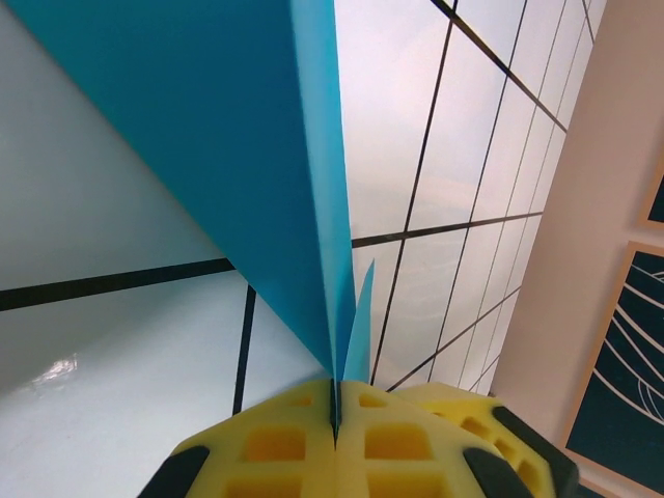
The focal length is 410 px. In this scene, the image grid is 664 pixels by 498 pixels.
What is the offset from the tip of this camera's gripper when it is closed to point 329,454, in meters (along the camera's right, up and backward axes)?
(-0.002, 0.003, 0.032)

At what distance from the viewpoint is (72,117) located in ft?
0.24

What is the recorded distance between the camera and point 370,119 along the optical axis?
0.496ft

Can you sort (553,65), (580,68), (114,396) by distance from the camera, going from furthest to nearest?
(580,68)
(553,65)
(114,396)

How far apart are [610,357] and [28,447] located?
66.1cm

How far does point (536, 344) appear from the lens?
1.997 feet

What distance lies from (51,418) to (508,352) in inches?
25.66

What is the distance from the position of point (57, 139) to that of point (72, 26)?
1.9 centimetres

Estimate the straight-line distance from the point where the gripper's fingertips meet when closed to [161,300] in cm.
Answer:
4.9

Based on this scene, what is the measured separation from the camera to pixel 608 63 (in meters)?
0.52

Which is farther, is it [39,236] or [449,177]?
[449,177]

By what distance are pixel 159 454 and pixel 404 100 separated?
0.15 metres

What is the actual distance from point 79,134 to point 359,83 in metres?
0.09

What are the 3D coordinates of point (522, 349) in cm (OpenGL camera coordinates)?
(29.2, -14.9, -62.1)

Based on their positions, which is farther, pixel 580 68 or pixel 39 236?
pixel 580 68

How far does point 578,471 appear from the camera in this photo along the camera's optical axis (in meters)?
0.15

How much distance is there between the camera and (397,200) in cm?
18.7

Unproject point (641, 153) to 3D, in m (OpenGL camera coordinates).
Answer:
(0.392, 0.124, -0.511)

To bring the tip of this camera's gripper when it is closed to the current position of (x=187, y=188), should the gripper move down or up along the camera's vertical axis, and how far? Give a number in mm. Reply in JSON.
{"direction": "up", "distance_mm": 47}

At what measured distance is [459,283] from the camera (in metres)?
0.30

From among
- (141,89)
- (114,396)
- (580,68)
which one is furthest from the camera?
(580,68)

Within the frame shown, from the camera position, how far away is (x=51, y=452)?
0.293ft

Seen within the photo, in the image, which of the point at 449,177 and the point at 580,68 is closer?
the point at 449,177

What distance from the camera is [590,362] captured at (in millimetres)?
573

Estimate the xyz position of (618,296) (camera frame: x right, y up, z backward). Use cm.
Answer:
(38.7, -6.0, -54.4)

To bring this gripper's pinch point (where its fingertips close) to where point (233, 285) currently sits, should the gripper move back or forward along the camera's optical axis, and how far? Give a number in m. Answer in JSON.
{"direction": "forward", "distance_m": 0.026}
